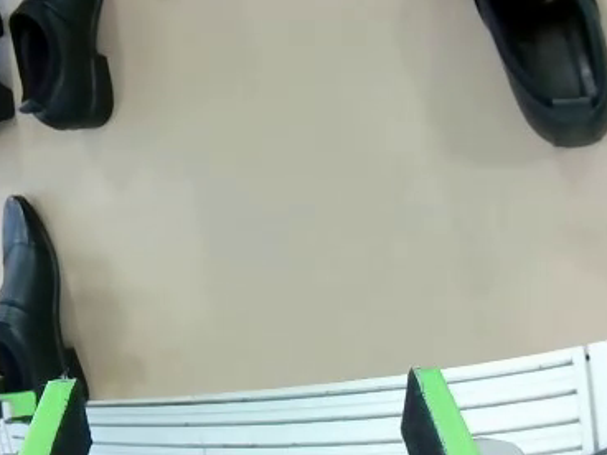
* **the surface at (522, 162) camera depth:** 0.423m.
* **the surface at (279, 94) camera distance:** 0.514m.
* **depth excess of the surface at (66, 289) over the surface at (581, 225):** 0.255m.
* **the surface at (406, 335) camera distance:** 0.474m.
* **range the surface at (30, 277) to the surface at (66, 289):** 0.048m.
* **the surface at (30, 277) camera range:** 0.627m.
